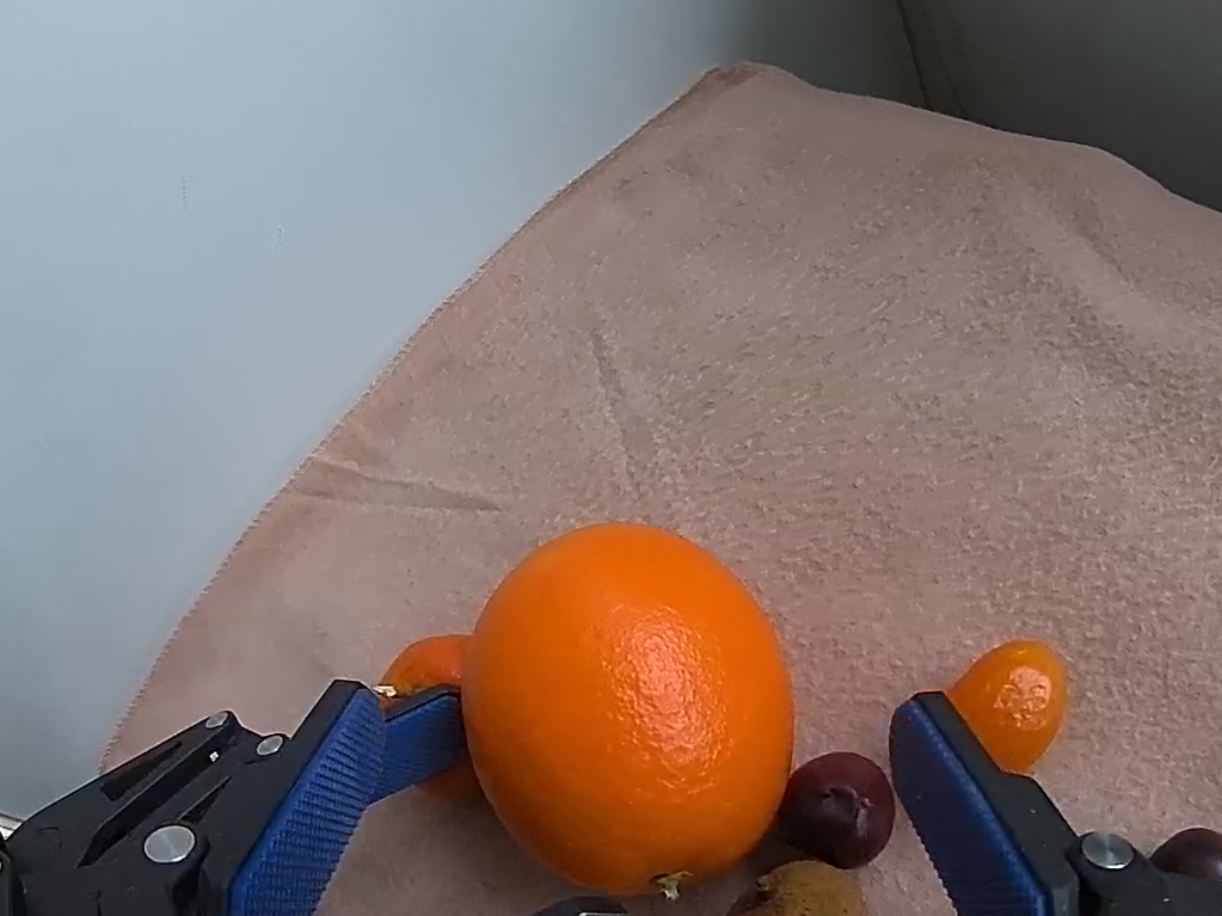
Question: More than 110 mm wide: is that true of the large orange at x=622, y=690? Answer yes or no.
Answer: No.

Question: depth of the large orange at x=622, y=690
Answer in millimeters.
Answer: 116

